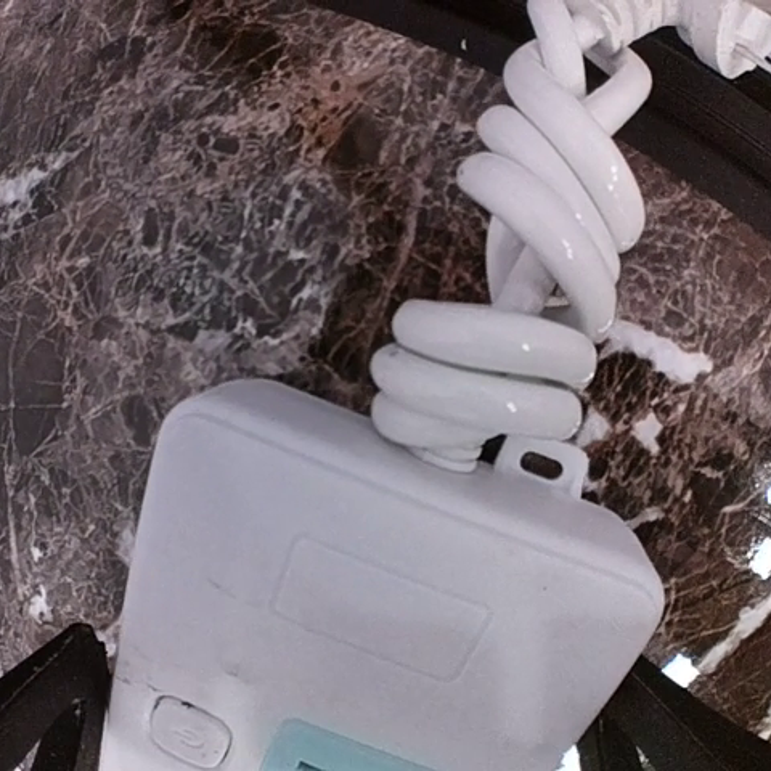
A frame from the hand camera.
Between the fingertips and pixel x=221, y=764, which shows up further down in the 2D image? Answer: pixel x=221, y=764
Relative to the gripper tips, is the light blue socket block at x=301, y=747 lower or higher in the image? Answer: lower
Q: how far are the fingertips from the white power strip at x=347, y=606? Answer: around 1.2 in
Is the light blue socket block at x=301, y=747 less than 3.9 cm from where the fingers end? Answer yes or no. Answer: yes
